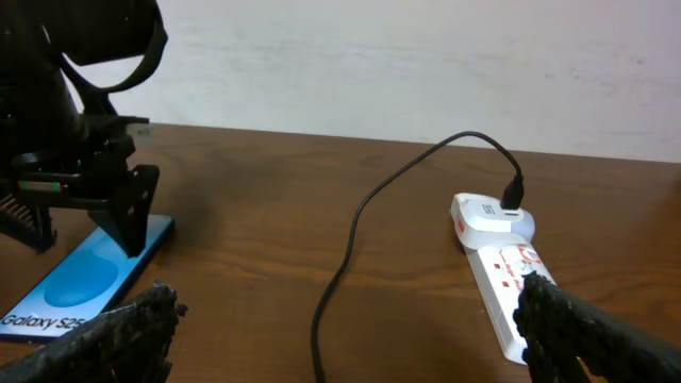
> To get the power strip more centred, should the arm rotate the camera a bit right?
yes
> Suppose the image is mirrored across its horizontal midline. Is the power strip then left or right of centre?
right
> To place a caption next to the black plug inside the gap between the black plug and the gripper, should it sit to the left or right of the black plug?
left
